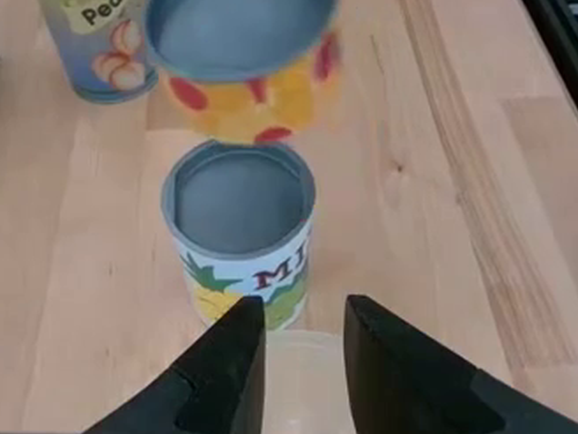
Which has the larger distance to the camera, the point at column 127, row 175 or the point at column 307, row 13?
The point at column 127, row 175.
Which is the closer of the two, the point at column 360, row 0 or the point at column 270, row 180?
The point at column 270, row 180.
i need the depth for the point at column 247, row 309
Approximately 9.8 centimetres.
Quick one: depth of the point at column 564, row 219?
Approximately 33.4 centimetres.
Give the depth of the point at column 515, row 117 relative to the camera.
Approximately 37.8 centimetres.
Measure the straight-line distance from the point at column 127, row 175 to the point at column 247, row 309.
Approximately 27.0 centimetres.
